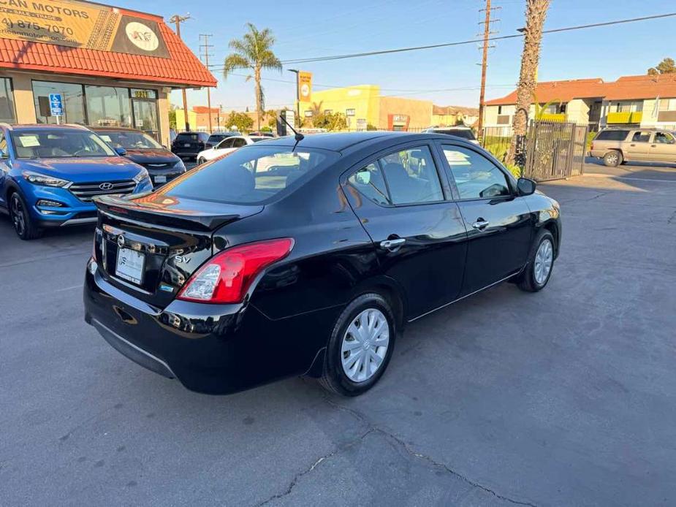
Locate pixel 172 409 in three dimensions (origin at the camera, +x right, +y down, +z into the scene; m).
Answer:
(-1.02, 0.96, 3.04)

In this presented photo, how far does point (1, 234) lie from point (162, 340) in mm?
6906

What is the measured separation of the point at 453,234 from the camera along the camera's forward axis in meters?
3.70

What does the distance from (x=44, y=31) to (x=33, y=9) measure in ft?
2.36

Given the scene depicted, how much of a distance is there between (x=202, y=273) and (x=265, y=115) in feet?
207

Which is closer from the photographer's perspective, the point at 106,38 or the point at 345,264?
the point at 345,264

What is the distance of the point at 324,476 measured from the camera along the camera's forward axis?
248 centimetres

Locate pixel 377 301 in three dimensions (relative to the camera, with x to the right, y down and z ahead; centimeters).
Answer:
(25, 31, 313)

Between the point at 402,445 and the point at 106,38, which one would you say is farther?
the point at 106,38

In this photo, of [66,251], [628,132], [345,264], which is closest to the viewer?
[345,264]

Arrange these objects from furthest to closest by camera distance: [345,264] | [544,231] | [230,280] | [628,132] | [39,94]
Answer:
1. [628,132]
2. [39,94]
3. [544,231]
4. [345,264]
5. [230,280]

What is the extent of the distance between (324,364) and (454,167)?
2.00m

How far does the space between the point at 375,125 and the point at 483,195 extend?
51.8 metres

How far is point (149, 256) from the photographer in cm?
270

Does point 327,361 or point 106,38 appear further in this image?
point 106,38

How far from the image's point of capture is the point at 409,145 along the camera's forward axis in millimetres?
3617

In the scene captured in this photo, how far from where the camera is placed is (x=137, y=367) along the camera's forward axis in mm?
3527

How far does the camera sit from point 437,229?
3.55m

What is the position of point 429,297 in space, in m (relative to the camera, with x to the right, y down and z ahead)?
(0.68, 0.33, 3.64)

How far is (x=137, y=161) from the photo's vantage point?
33.3 feet

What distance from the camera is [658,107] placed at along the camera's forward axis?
44062 millimetres

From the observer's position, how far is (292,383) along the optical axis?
3.37 meters

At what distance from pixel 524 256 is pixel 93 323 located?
149 inches
